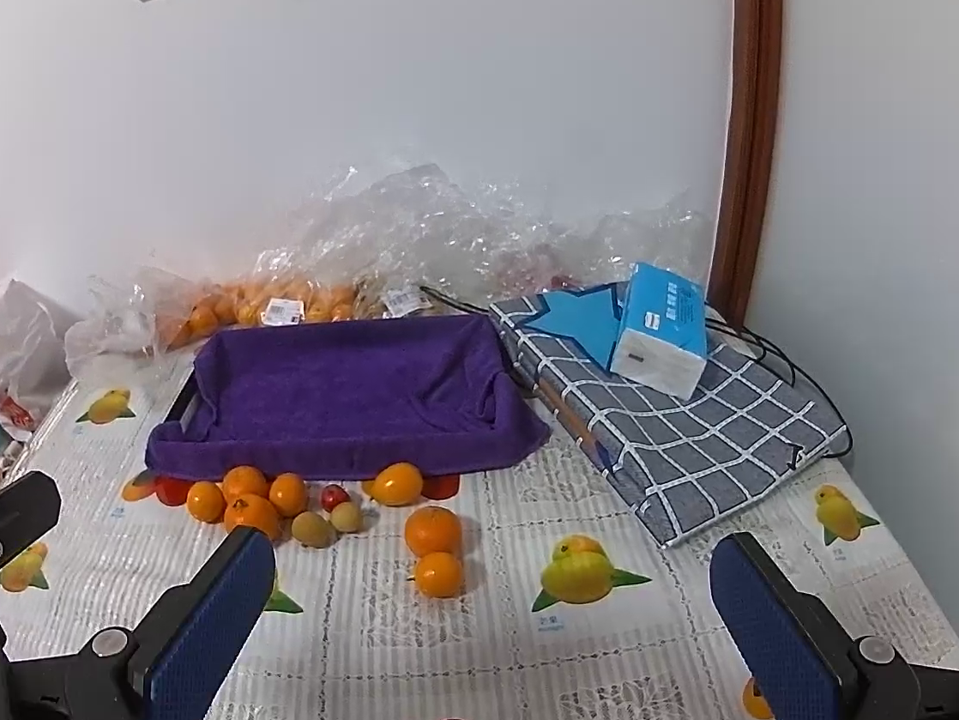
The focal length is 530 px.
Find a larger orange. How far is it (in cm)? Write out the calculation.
Location: (431, 529)
Opposite edges: (404, 531), (461, 531)
Size in pixels = 461 - 404 = 57 px
Real size ≈ 4.1 cm
Depth = focal length * real size / size in pixels = 530 * 4.1 / 57 = 38.1 cm
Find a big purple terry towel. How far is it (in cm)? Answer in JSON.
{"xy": [326, 401], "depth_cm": 51.6}
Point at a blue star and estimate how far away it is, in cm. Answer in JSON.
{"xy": [578, 316], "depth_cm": 57.6}
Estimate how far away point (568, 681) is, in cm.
28.8
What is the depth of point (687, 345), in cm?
47.8
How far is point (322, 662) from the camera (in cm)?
29.6
